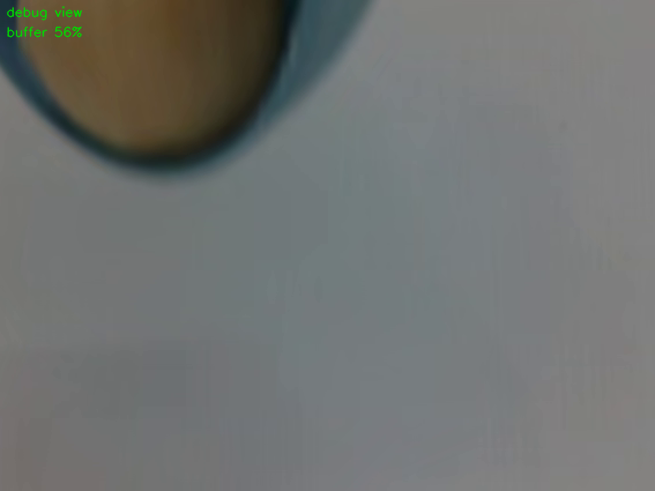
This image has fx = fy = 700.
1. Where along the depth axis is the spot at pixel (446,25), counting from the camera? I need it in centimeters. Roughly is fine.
41 cm
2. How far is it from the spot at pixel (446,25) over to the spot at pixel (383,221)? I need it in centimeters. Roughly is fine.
12 cm
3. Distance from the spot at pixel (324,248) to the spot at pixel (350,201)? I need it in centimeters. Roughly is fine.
3 cm
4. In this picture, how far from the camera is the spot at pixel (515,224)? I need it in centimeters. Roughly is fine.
42 cm
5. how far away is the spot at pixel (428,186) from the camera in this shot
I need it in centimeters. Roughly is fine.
42 cm
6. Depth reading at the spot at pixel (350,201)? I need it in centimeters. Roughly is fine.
43 cm
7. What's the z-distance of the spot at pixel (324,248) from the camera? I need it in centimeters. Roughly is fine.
43 cm
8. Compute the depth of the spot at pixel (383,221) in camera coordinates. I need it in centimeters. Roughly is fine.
43 cm
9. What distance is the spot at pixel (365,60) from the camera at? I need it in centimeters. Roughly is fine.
42 cm
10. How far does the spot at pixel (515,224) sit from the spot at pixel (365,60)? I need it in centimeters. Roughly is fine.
13 cm
